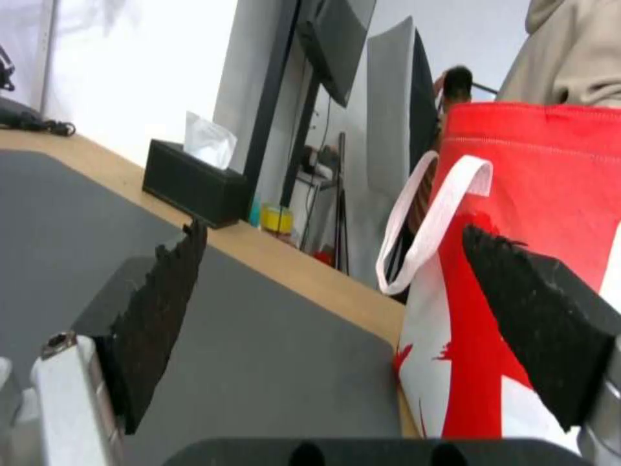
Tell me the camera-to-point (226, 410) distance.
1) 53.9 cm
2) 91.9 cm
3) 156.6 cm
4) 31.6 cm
4

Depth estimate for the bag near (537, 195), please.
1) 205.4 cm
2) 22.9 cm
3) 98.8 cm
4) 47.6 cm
2

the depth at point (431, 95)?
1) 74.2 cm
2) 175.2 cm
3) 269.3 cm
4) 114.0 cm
2

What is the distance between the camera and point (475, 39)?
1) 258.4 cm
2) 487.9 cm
1

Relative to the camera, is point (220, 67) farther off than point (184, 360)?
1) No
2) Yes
2

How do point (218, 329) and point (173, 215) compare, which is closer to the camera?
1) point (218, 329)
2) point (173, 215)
1

